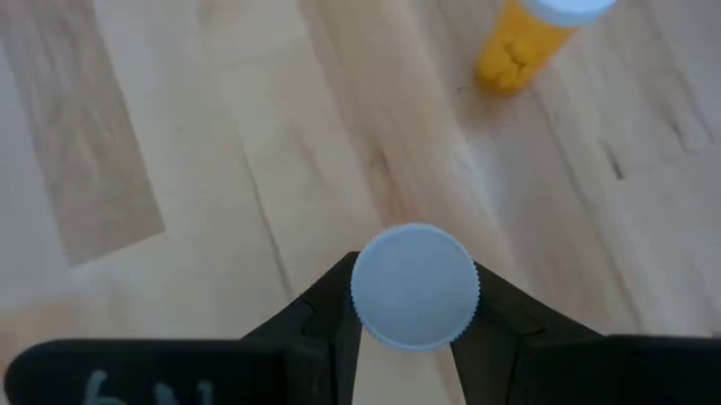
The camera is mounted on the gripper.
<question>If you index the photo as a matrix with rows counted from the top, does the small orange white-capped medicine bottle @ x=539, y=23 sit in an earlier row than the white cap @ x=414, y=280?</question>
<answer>yes</answer>
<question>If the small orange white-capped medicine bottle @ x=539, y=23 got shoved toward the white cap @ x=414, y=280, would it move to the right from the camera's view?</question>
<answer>no</answer>
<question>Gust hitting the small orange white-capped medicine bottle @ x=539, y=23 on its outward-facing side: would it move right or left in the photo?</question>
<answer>left</answer>
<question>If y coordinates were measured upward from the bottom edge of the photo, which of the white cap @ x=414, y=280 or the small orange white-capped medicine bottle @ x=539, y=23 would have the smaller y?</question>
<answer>the white cap</answer>
